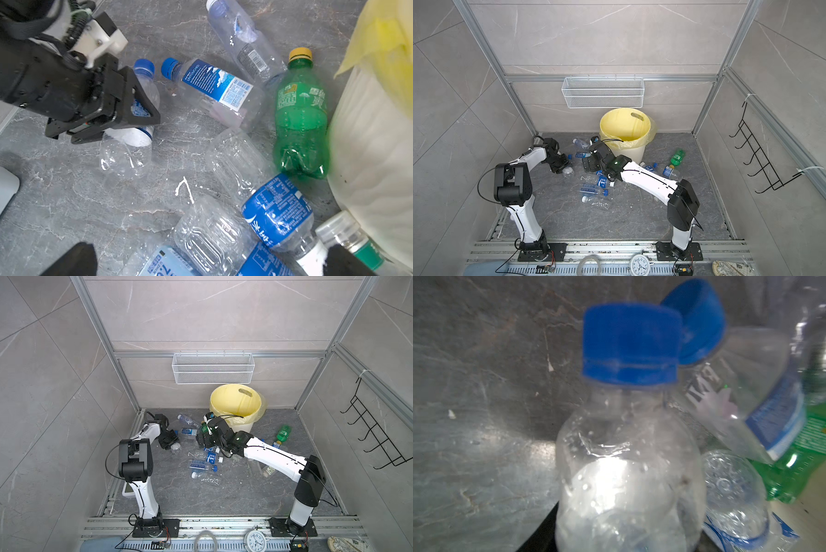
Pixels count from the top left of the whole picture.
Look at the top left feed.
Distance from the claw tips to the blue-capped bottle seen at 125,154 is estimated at 12 in.
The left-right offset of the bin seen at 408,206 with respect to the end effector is 5 in right.
